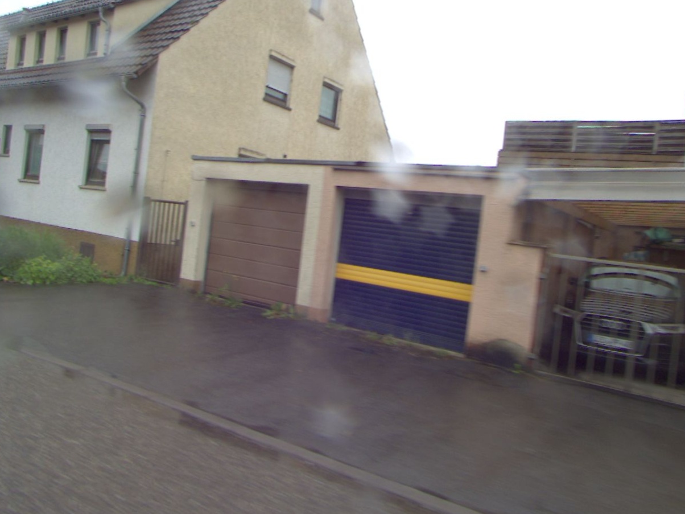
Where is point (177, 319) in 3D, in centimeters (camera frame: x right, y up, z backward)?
(-245, -88, -831)

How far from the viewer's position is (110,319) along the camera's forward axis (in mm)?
7889

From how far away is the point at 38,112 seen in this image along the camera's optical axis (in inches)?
566

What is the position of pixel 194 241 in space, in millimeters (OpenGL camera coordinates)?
(-2853, 283, -10803)

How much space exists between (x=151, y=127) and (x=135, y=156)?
2.36 ft

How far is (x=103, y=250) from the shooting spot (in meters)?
12.4

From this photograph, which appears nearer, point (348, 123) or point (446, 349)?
point (446, 349)

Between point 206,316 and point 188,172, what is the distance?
483 cm

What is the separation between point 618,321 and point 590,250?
5.07m

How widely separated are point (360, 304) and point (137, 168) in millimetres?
5943

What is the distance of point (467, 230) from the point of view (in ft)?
26.4

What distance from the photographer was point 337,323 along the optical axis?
918 cm

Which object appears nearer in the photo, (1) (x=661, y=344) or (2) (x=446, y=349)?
(1) (x=661, y=344)

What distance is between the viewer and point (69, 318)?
25.1 ft

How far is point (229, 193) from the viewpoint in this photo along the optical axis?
10.6 m

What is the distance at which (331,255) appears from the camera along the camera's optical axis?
9129 mm

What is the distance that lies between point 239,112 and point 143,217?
141 inches

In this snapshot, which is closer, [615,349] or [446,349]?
[615,349]

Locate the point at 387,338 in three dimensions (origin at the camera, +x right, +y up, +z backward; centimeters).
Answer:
(66, -116, -838)

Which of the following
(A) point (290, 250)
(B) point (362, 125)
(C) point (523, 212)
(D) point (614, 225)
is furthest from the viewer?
(B) point (362, 125)

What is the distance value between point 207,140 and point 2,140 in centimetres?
687

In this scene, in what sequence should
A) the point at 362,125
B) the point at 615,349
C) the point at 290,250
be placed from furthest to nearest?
the point at 362,125
the point at 290,250
the point at 615,349

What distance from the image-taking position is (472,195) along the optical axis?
307 inches
